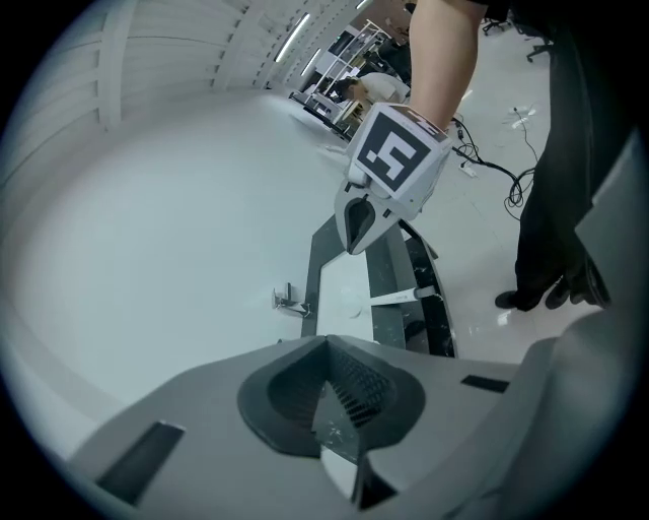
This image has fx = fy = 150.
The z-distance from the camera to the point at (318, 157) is 1905 mm.
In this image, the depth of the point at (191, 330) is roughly 474 mm.
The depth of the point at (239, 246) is 799 mm.
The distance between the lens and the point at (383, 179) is 132 mm.
